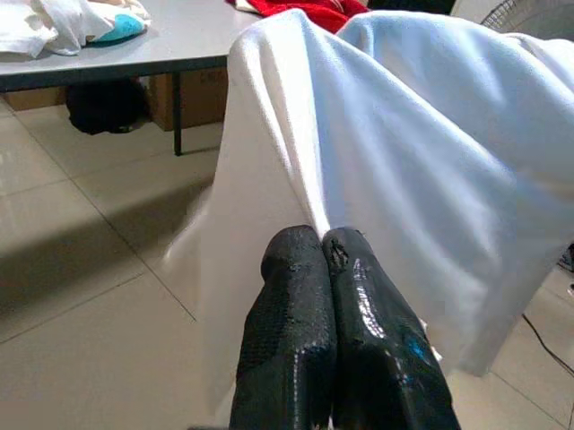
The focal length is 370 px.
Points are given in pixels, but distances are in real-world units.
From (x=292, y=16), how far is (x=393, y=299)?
0.348ft

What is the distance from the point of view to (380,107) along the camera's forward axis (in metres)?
0.127

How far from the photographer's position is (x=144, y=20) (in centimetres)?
57.7

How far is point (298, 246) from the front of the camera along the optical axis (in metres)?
0.080

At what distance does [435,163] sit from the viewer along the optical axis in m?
0.128

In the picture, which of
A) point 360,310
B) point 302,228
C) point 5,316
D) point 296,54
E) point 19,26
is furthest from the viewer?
point 5,316

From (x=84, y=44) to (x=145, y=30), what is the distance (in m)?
0.143

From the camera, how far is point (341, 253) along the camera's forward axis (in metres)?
0.078

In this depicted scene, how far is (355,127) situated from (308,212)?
4.7 cm

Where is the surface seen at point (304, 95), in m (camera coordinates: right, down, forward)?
(0.005, -0.040, 0.118)

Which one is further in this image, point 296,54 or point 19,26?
point 19,26

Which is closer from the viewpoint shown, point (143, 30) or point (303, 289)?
point (303, 289)

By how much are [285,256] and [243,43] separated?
0.274ft

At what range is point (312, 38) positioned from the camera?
0.421 ft

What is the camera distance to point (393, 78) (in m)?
0.127

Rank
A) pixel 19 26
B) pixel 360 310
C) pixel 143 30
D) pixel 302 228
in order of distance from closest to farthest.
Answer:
pixel 360 310 → pixel 302 228 → pixel 19 26 → pixel 143 30

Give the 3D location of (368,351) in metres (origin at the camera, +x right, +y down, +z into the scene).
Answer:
(0.012, 0.021, 0.057)

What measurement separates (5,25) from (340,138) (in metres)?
0.459

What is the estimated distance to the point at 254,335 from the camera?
0.063 m

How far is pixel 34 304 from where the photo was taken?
3.000ft

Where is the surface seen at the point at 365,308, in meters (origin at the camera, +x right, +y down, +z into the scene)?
(0.013, 0.016, 0.062)

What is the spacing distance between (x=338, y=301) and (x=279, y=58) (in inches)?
3.41

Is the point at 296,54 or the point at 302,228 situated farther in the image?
the point at 296,54
